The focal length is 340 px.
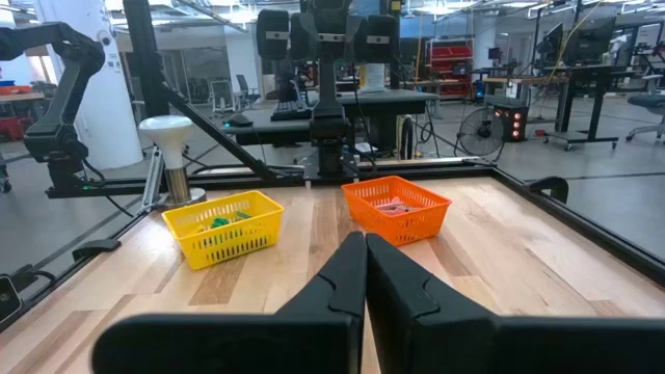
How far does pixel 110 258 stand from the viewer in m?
0.494

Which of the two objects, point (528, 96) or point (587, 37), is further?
point (528, 96)

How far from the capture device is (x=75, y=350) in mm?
326

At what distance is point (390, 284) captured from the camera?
72mm

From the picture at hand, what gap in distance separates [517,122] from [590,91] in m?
1.054

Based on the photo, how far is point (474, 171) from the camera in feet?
2.532

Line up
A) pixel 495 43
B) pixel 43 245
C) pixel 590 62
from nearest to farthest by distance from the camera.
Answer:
pixel 43 245, pixel 590 62, pixel 495 43

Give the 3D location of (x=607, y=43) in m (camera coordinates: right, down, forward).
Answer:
(3.130, -1.654, 3.816)

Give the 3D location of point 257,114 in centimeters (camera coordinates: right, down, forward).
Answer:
(-33.0, -32.1, 147.5)

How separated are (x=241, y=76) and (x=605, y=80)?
14.535 feet

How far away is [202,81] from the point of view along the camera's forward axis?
14.727 feet

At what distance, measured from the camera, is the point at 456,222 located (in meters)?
0.555

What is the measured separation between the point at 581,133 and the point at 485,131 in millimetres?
1553

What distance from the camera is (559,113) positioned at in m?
4.497

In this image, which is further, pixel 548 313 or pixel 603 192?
pixel 603 192

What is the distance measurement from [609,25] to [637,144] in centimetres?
157.8

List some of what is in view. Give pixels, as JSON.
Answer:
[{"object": "pink staple remover", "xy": [393, 208]}, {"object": "green stapler", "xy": [217, 220]}]

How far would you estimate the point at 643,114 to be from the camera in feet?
15.600
